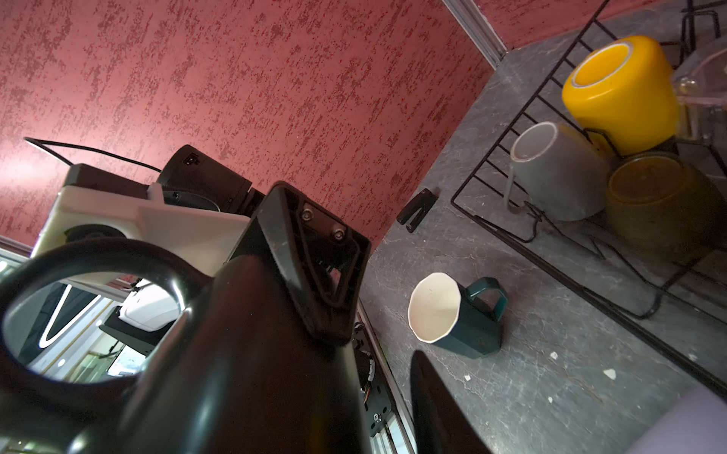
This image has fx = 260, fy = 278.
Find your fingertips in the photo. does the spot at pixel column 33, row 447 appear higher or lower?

Lower.

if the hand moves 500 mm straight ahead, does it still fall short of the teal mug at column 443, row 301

No.

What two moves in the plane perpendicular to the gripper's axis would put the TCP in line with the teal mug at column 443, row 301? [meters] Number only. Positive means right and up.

(0.117, -0.167)

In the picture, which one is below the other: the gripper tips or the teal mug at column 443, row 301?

The gripper tips.

